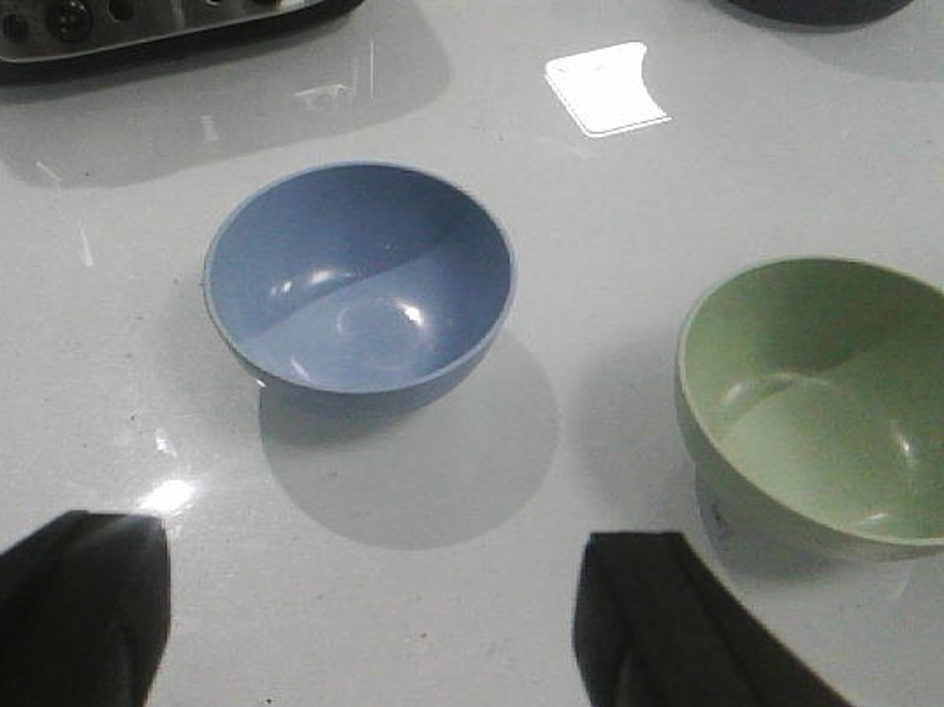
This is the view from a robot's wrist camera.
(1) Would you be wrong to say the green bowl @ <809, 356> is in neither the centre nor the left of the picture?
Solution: no
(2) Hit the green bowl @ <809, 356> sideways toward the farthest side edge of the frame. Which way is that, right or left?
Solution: left
